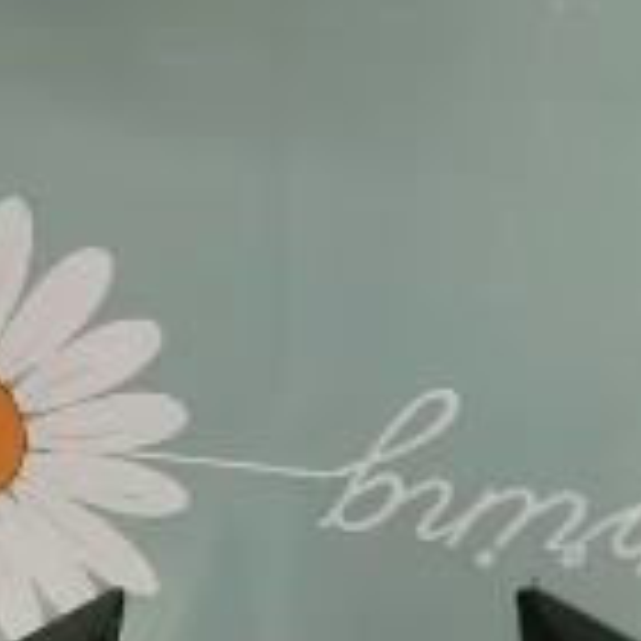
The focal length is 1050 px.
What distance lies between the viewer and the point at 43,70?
0.240 meters

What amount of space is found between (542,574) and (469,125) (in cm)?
10.5

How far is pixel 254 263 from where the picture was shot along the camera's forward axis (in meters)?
0.241

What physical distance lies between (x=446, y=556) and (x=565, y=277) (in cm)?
7.2

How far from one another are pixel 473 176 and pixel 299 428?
7.1 centimetres

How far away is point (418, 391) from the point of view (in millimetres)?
240

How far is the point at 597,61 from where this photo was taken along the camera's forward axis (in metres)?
0.218

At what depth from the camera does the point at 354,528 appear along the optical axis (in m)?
0.251

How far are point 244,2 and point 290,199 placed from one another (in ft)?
0.137

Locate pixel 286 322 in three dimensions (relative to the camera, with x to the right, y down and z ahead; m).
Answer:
(-0.008, 0.001, 0.242)

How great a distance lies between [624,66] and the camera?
217 millimetres

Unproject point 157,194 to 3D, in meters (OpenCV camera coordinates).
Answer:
(-0.037, -0.028, 0.241)

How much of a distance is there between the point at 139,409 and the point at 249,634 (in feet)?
0.213

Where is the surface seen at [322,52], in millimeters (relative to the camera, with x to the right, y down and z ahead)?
(0, -56, 227)

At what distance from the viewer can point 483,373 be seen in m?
0.237

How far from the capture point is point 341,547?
0.253 meters

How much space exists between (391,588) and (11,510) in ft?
0.329

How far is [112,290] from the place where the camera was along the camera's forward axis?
0.816 feet
